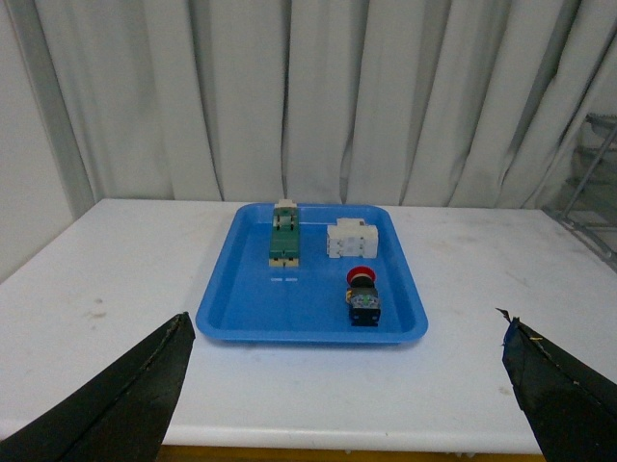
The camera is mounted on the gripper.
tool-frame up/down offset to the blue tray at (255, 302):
26 centimeters down
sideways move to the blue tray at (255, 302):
8 centimeters left
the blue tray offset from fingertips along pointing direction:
32 centimeters
